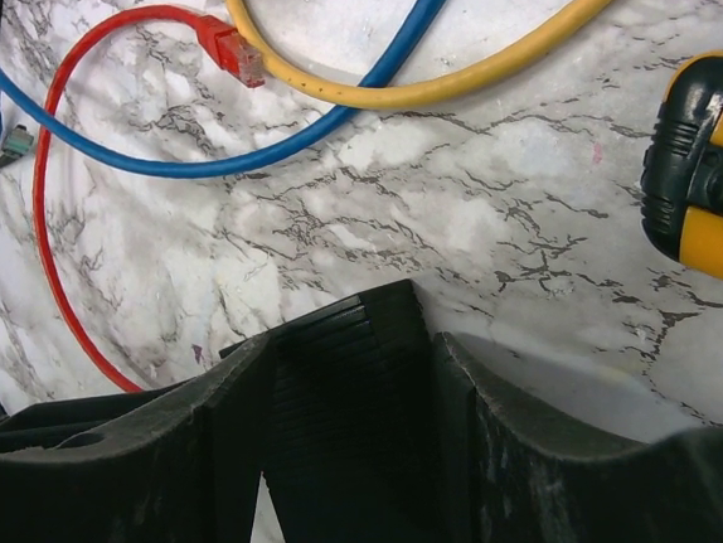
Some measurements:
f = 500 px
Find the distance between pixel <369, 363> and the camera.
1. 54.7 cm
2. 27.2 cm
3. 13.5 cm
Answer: 3.
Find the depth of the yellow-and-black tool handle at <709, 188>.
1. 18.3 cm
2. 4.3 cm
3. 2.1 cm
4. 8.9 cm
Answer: 4.
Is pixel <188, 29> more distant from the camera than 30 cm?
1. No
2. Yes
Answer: 1.
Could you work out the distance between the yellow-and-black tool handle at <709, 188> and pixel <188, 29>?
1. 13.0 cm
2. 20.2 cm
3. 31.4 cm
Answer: 2.
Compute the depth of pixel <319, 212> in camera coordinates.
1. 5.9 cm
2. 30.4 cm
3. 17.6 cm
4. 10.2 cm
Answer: 3.
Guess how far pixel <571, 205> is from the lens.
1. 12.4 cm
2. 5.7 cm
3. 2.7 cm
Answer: 1.
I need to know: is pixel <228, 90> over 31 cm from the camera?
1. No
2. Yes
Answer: 1.
